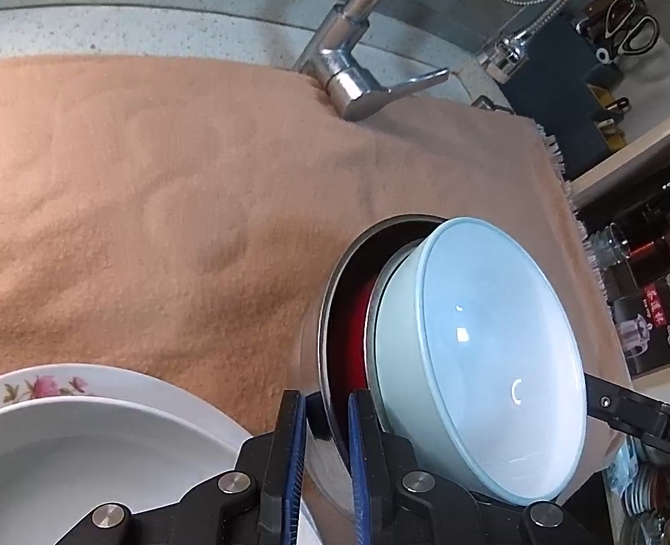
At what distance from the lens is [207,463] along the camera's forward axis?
0.476 ft

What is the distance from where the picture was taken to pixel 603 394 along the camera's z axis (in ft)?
0.534

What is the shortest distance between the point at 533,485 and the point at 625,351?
0.471m

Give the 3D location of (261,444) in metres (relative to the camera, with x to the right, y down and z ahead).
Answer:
(-0.018, 0.042, 0.093)

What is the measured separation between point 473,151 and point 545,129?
21.0cm

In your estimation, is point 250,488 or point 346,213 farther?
point 346,213

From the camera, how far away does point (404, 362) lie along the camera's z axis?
0.116 metres

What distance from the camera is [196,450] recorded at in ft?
0.464

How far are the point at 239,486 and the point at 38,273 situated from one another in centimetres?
16.3

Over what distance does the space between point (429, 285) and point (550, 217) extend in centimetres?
42.5

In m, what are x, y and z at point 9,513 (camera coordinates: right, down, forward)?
(-0.131, 0.095, 0.106)

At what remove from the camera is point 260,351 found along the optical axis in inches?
8.64

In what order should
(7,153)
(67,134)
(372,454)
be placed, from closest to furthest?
(372,454) → (7,153) → (67,134)

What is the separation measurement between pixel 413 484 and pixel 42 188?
228 millimetres

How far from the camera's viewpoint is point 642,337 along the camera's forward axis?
1.449 ft

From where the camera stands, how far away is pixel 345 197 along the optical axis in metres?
0.299

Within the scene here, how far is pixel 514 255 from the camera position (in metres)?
0.161

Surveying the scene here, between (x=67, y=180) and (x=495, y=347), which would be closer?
(x=495, y=347)

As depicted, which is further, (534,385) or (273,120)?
(273,120)

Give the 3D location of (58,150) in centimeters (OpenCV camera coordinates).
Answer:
(-16.3, -7.4, 19.8)

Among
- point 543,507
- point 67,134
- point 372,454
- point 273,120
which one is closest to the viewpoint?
point 543,507

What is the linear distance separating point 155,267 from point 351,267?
0.376ft

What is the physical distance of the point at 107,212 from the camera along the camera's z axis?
20.0cm
